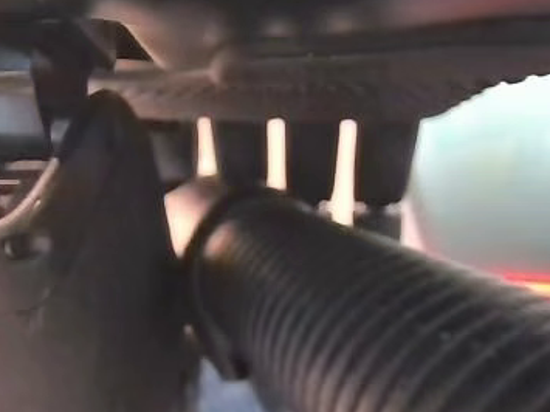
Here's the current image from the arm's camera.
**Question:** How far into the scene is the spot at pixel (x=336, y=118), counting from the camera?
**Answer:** 0.082 meters.

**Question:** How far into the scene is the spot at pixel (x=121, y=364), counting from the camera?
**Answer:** 0.068 meters.

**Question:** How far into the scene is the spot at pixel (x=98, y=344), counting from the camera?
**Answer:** 0.064 meters.

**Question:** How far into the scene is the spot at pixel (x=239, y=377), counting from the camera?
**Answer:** 0.089 meters.

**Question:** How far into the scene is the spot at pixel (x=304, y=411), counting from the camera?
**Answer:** 0.058 meters.

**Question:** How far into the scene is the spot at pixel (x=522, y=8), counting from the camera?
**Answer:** 0.055 meters.

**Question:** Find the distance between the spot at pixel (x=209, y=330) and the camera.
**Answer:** 0.084 meters.

